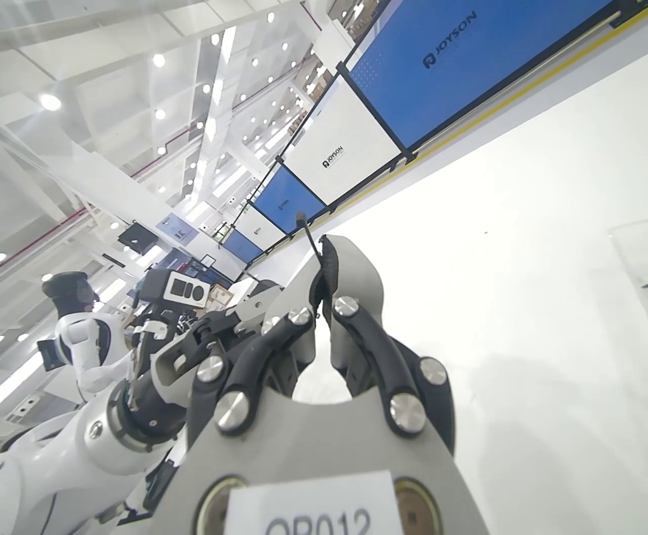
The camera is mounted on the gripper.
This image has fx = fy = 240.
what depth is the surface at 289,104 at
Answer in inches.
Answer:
233.2 inches
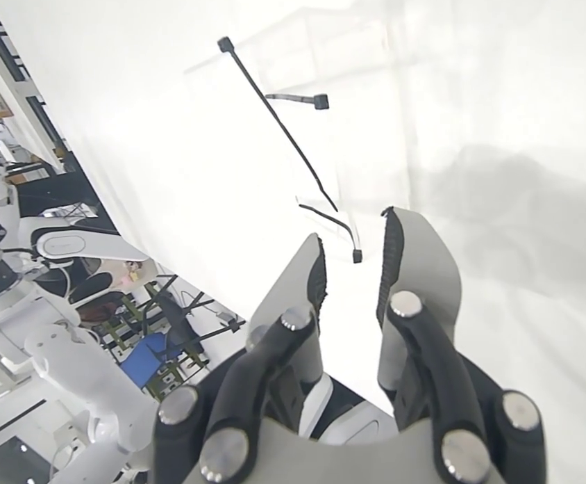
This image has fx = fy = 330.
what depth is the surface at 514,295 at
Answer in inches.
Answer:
4.9 inches
